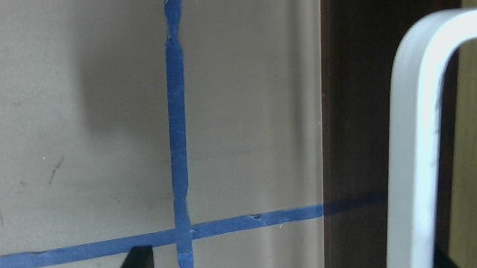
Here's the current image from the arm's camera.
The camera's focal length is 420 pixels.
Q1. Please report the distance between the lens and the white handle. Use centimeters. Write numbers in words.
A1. thirteen centimetres

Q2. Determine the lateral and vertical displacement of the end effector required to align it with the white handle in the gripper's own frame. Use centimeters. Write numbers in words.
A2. four centimetres right, then eight centimetres up

